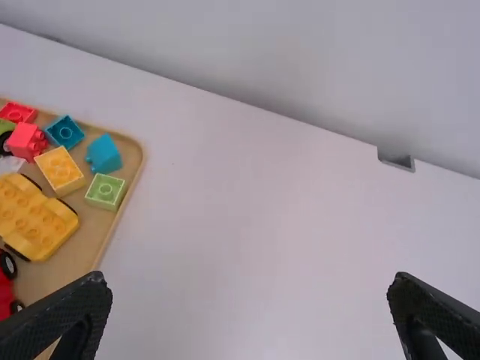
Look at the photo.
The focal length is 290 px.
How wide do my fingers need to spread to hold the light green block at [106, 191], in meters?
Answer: Approx. 0.037 m
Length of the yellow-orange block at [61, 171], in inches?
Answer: Approx. 2.0 in
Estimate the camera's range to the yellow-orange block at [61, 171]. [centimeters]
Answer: Approx. 31.6 cm
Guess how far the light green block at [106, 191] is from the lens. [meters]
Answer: Approx. 0.324 m
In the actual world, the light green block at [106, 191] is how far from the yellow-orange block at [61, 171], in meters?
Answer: Approx. 0.051 m
